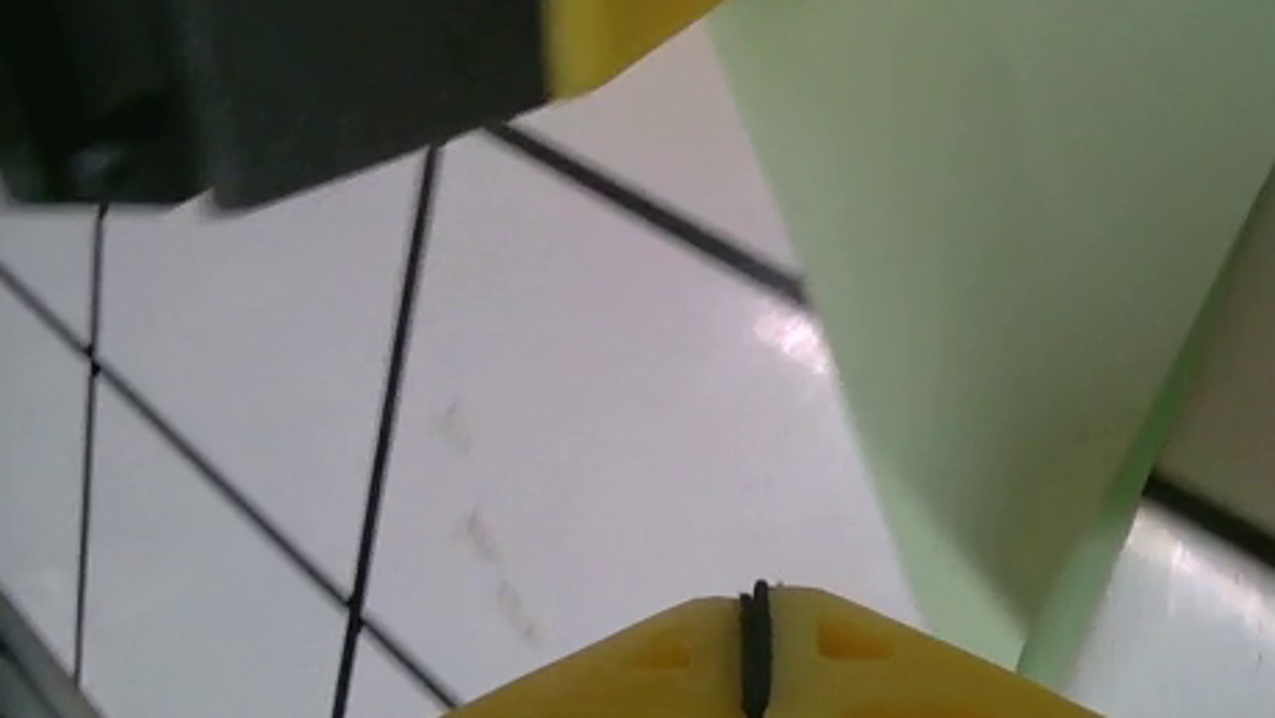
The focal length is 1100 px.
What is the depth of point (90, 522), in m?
0.262
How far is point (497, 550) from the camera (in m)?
0.173
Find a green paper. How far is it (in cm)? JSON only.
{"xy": [1026, 81], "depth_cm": 11.2}
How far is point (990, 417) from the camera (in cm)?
12.0
